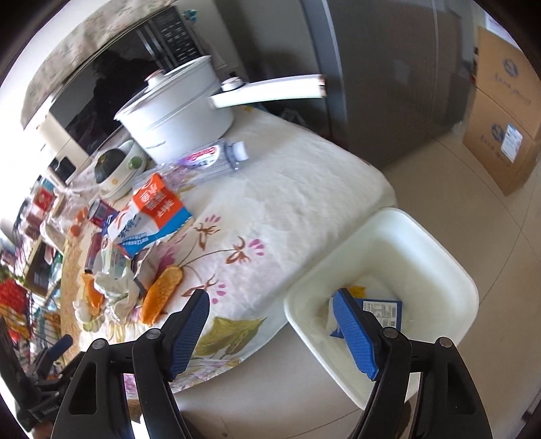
Query: Depth estimate for the spot at pixel 189,408, please. [cm] A rough figure will do.
Result: It's about 42 cm away.
Query: How far into the scene is the spot at pixel 275,130, counting from the camera? [cm] A rough figure will do.
Result: Maybe 36 cm.
Query: dist the spot at pixel 275,130 to the spot at pixel 321,239? [cm] A rough figure will do.
Result: The distance is about 25 cm.
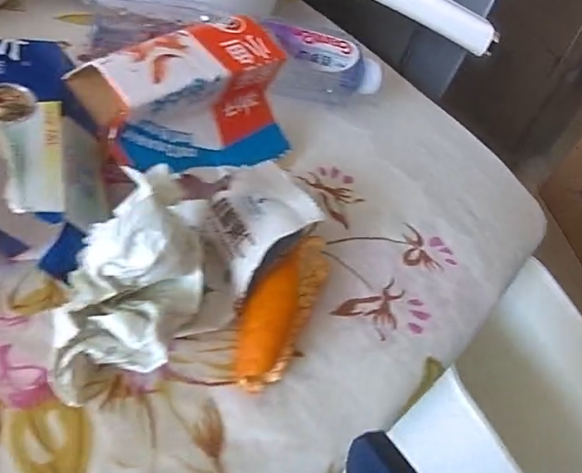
Query: Depth estimate for the spot at pixel 76,316, please. [cm] A rough figure will do.
Result: It's about 18 cm away.
Query: How far into the scene is the spot at pixel 168,100, counting from the camera? [cm] A rough figure will do.
Result: Maybe 24 cm.
Query: dist the spot at pixel 31,149 to the spot at pixel 475,326? [cm] A rough figure will do.
Result: The distance is about 28 cm.
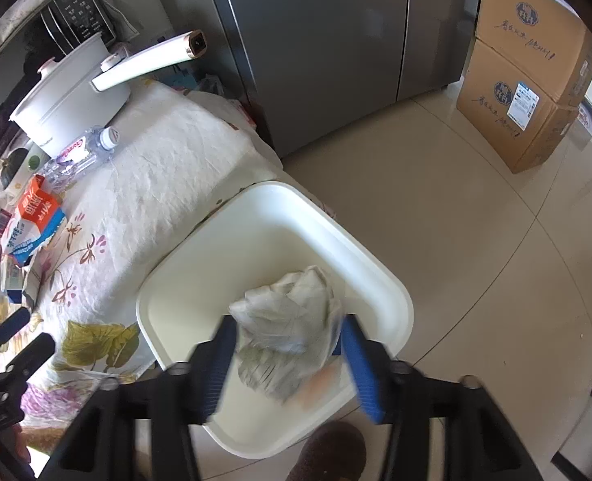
Query: Depth estimate for the spot at pixel 132,419, please. [cm] A rough figure will do.
Result: It's about 5 cm away.
Query: How far into the scene is the spot at pixel 194,226, counting from the camera? [cm] A rough figure will do.
Result: Maybe 24 cm.
Query: dist the spot at pixel 404,262 to the spot at pixel 132,419? [cm] A rough figure will do.
Result: The distance is about 51 cm.
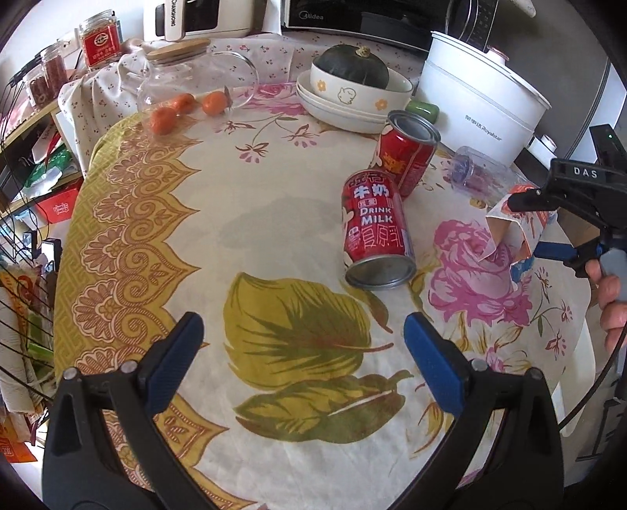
Query: Depth estimate for the spot at pixel 157,329, please. [cm] A rough figure will do.
Result: It's about 14 cm away.
Query: How far into the scene is the spot at pixel 283,143, counting from the camera? [cm] A rough figure will do.
Result: Maybe 27 cm.
Query: dist the spot at pixel 383,151 to the spot at pixel 343,367? [cm] A rough figure will do.
Result: The distance is about 17 cm.
